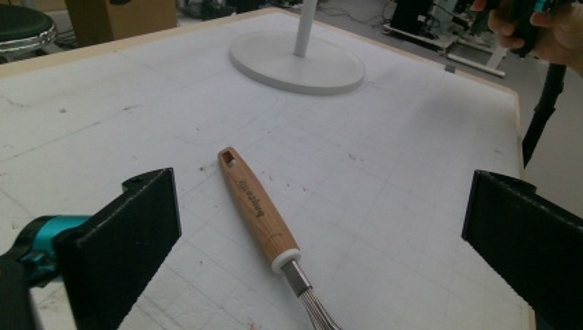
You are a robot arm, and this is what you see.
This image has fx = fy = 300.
- Checking: how far is pixel (x=55, y=204) from pixel (x=506, y=73)? (Unit: cm) A rough figure will do. Reply in plain English.
- They're about 333 centimetres apart.
- Along the viewing direction, how far away is pixel (x=151, y=161)? (Unit: cm) A rough figure will do. Reply in plain English.
- Close to 25 centimetres.
- Find the distance between pixel (x=117, y=24) and the camera. (Unit: cm) A rough figure will do. Reply in plain English.
- 152 centimetres or so.
